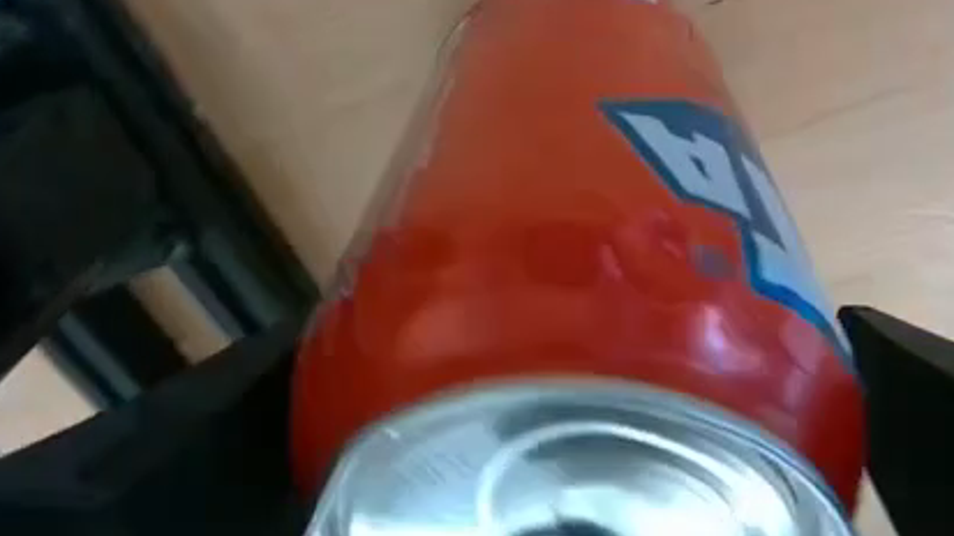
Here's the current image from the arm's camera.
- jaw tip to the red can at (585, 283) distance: 1.6 inches
